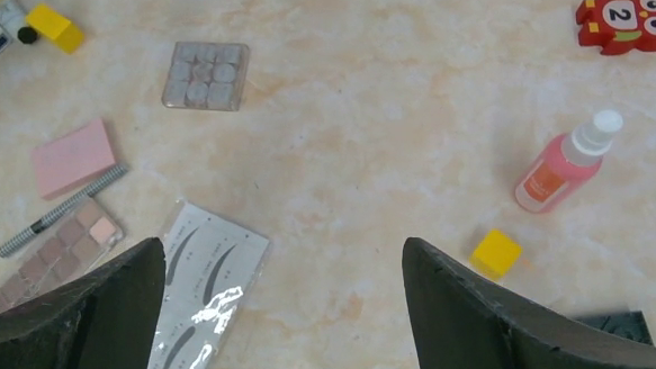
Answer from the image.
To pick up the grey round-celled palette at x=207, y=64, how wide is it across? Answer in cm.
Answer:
7.1 centimeters.
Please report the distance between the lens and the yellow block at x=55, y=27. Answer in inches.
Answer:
18.5 inches.
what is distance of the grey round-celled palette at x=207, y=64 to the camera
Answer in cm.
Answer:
44.3 centimeters.
